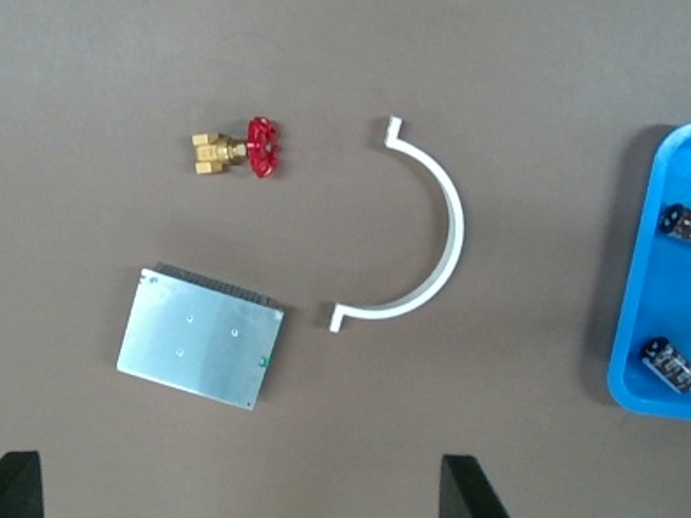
1. What is the up/down distance the TCP must travel in the tool frame to align with the red handwheel?
(a) down by 9.9 centimetres
(b) up by 9.9 centimetres
(b)
2. Is the red handwheel still farther away than 30 centimetres along the line the tool tip is pointing?
(a) Yes
(b) No
(a)
